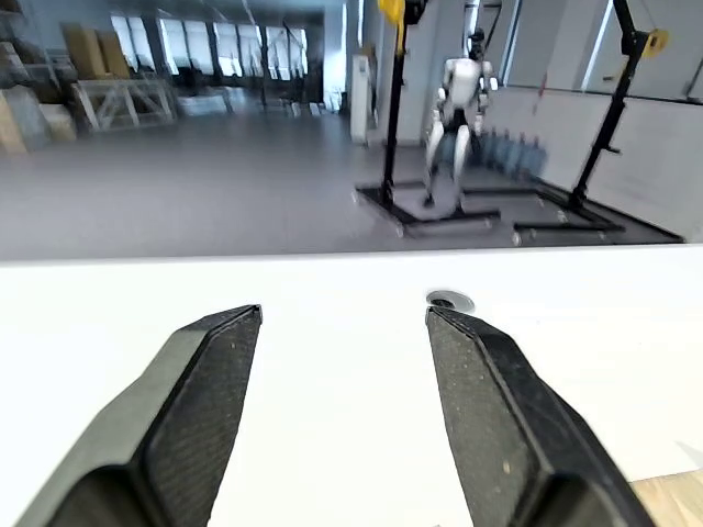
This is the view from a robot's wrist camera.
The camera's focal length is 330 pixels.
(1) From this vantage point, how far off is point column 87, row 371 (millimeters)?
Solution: 286 mm
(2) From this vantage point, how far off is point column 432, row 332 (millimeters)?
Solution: 100 mm
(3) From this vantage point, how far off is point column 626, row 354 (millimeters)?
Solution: 333 mm
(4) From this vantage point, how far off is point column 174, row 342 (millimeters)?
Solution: 71 mm
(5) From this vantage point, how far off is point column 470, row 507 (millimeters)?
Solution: 71 mm
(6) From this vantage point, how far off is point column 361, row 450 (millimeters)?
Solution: 236 mm
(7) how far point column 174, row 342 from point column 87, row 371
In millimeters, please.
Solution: 292 mm
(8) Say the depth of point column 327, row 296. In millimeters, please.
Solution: 396 mm
